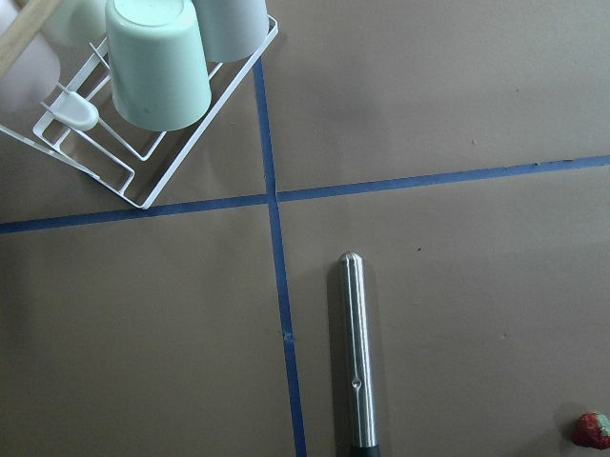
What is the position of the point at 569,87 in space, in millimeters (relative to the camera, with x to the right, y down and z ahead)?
(268, -146, 448)

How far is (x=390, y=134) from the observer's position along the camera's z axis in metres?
0.439

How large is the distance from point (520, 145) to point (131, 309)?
16.18 inches

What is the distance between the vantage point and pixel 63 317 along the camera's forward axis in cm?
41.4

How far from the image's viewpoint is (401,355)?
0.418 m

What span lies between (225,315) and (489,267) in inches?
10.13

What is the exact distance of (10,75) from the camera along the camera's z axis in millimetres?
315

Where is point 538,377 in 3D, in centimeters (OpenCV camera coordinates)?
(22.0, 13.9, 41.9)

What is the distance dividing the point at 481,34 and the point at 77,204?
1.429 feet

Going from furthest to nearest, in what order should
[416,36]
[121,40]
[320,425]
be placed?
[416,36], [320,425], [121,40]

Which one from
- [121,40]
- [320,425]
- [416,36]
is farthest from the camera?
[416,36]

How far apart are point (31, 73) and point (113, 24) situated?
9.6 centimetres

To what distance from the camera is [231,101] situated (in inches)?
17.27

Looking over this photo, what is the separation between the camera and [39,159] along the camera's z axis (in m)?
0.429

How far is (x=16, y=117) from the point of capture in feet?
1.416

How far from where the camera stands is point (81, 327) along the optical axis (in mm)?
414

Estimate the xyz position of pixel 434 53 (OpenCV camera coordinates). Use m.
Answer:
(0.130, -0.180, 0.448)

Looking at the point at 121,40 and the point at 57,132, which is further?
the point at 57,132

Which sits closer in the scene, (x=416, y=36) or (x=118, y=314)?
(x=118, y=314)

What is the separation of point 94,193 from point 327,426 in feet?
1.021

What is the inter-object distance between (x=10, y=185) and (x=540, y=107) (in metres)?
0.527

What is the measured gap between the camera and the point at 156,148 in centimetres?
43.1
